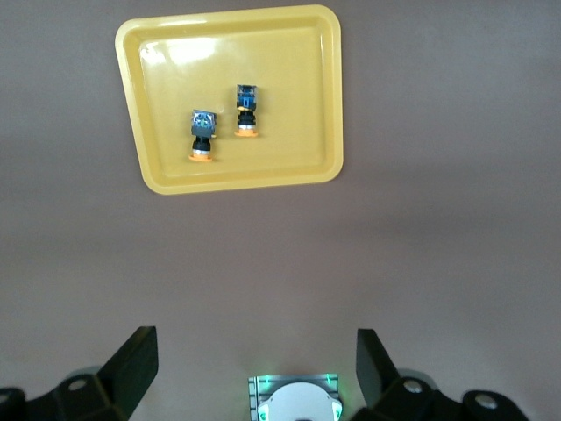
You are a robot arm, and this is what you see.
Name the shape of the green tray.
The tray is yellow; it's a rounded rectangle.
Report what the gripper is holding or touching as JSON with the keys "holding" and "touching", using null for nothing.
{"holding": null, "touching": null}
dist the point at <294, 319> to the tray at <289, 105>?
16.3 inches
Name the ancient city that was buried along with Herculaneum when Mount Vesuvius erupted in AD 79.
The city was Pompeii.
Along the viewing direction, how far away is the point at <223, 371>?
28.5 inches
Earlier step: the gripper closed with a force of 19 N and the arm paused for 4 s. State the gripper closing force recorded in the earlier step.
The gripper closed with a force of 19 N.
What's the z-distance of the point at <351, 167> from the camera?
23.2 inches
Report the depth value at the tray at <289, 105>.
22.0 inches
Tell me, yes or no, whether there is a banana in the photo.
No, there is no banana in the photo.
